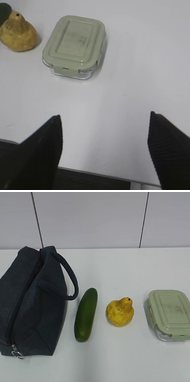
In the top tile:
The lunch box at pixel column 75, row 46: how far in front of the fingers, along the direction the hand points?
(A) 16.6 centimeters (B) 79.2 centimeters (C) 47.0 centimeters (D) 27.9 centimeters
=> D
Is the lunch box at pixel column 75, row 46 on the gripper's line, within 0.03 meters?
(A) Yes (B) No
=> B
